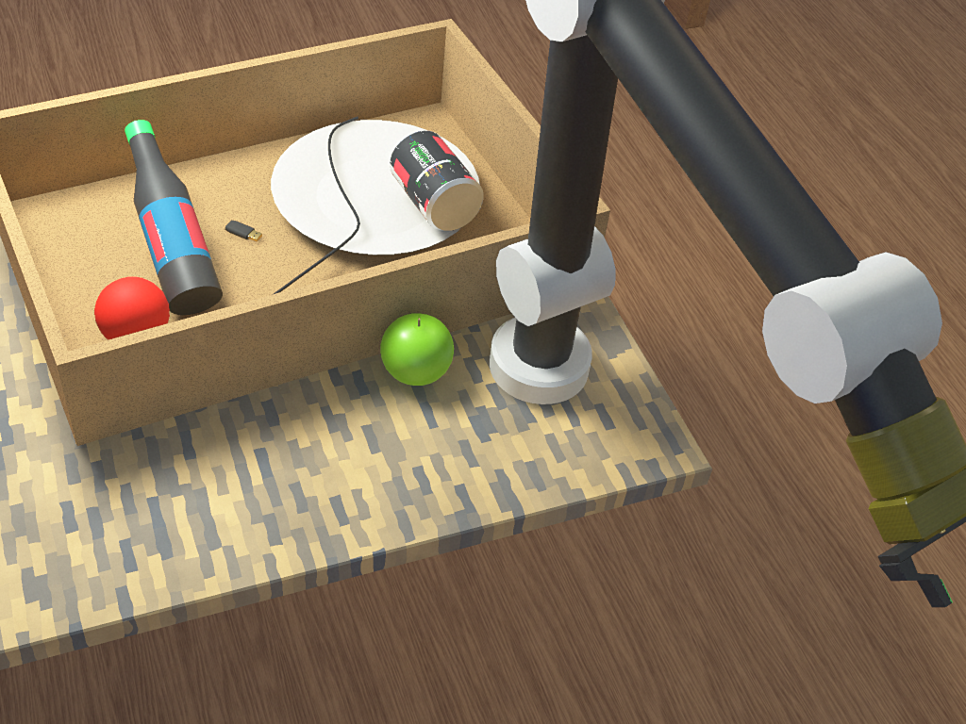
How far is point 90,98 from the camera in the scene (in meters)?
1.42

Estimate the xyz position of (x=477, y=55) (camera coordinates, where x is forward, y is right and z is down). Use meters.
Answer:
(1.546, -0.006, -0.381)

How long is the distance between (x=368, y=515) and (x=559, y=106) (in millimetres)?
432

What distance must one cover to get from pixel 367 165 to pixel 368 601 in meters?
0.71

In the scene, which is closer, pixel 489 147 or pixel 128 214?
pixel 128 214

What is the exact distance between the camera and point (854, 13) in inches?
125.76

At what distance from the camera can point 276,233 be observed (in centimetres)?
146.8

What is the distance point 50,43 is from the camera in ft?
9.22

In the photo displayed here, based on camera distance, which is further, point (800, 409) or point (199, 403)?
point (800, 409)

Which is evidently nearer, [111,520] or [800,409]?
[111,520]

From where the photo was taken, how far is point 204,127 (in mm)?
1520

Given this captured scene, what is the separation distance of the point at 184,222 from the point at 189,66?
157.3cm

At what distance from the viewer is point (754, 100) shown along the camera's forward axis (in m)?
2.90

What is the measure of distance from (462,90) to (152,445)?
0.63 metres

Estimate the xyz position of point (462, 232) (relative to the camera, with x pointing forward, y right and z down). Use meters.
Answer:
(1.497, -0.024, -0.156)

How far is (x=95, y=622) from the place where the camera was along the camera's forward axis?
3.638 ft

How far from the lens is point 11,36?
281.8 cm
